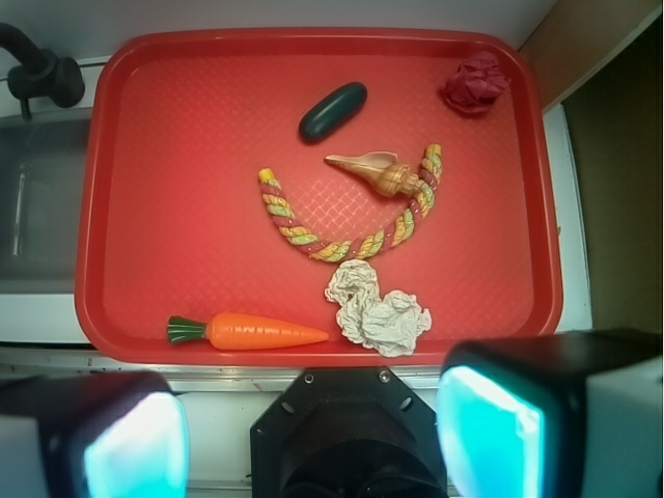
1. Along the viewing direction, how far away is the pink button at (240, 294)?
Pink button not found
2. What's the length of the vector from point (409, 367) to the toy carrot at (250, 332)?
Around 5.3 in
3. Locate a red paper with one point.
(474, 82)
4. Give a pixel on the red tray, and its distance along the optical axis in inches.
(188, 156), 12.2 in
